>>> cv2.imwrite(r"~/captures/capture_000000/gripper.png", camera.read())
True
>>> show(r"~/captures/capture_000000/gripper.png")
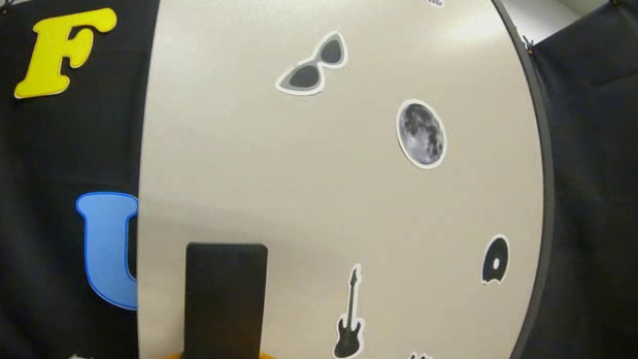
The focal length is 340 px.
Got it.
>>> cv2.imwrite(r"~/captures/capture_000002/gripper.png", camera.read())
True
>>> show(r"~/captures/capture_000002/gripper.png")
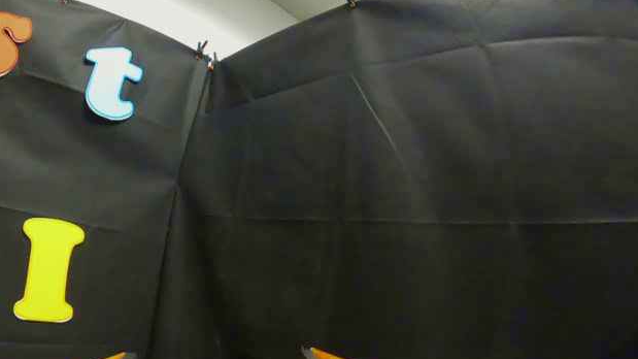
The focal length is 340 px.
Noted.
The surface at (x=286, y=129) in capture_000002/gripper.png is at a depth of 80.5 centimetres.
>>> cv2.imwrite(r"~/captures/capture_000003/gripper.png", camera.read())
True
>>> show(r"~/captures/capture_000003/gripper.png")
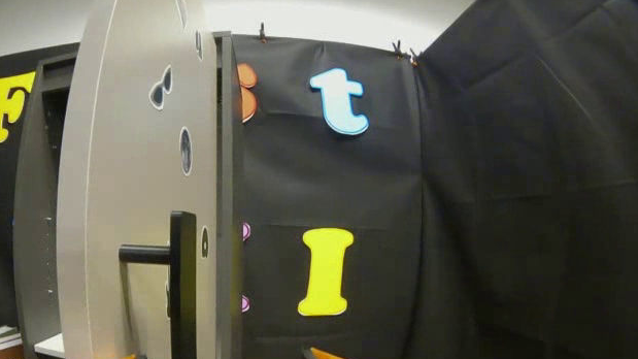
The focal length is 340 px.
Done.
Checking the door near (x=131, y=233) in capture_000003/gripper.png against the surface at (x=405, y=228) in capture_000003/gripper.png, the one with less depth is the door near (x=131, y=233) in capture_000003/gripper.png.
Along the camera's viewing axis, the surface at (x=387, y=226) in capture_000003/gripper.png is 107.9 centimetres out.
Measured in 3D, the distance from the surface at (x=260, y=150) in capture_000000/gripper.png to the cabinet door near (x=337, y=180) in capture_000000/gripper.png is 4.2 centimetres.
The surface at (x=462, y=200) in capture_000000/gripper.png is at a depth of 20.0 centimetres.
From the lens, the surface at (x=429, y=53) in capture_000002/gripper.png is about 65.1 centimetres away.
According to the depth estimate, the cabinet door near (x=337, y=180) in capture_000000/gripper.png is 16.8 centimetres from the camera.
